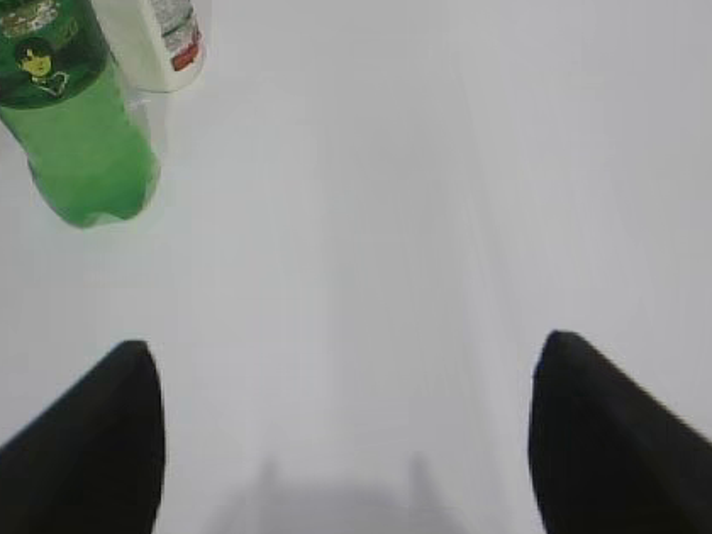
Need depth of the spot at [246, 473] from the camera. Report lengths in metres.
0.314
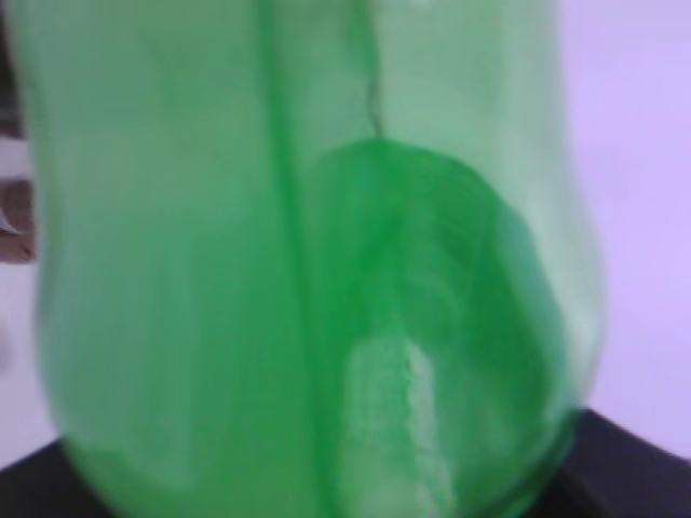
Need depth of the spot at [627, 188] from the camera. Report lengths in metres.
0.318
